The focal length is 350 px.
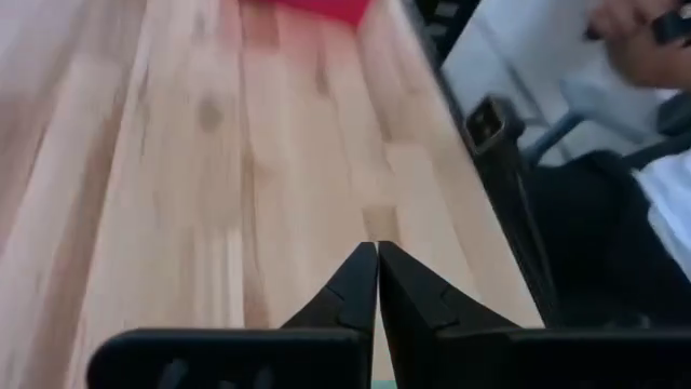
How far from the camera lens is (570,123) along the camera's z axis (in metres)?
0.675

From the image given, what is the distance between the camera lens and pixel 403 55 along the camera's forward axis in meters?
0.428

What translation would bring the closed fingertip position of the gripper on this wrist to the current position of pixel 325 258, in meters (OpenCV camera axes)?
(-0.026, 0.025, 0.145)

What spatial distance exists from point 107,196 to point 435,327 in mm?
251

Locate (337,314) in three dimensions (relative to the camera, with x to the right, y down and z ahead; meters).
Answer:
(-0.002, 0.021, 0.062)

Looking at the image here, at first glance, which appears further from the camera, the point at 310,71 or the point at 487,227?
the point at 310,71

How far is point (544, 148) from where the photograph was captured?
29.16 inches

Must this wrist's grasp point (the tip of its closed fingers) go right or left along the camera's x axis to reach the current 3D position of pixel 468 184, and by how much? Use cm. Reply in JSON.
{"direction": "right", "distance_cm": 10.6}

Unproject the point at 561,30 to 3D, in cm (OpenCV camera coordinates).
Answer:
(161.0, -125.4, 260.2)

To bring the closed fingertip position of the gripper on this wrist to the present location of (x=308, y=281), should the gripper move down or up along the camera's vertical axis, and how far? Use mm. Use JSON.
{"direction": "down", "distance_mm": 39}

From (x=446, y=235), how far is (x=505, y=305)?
7.1cm

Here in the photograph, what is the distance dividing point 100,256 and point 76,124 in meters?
0.111

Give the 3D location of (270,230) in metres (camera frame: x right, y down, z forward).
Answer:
(-0.056, 0.024, 0.254)

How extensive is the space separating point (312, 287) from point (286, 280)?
18 millimetres

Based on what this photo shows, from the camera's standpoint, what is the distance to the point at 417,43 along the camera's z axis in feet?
1.480

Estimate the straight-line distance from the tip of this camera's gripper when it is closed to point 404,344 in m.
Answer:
0.036

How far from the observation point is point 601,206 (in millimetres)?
512

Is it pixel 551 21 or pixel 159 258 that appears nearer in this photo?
pixel 159 258

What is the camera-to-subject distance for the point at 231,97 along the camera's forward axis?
12.32 inches

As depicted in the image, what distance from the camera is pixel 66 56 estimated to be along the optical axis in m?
0.287

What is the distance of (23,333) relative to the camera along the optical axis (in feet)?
0.602

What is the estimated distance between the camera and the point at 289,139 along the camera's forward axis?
0.305 metres

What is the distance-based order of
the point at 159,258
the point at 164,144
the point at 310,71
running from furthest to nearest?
the point at 310,71, the point at 164,144, the point at 159,258

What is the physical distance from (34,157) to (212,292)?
0.508ft

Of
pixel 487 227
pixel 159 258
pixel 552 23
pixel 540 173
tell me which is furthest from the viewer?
pixel 552 23

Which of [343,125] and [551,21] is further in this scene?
[551,21]

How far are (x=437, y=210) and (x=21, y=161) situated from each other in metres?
0.310
